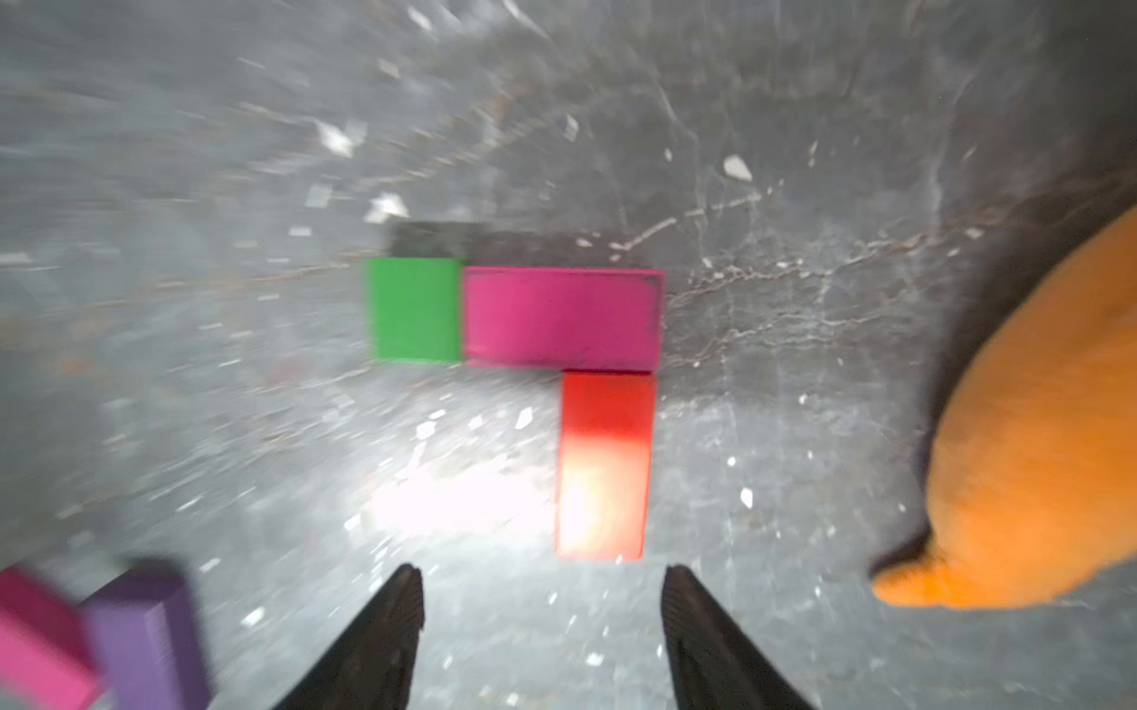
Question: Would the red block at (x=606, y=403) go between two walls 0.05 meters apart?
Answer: yes

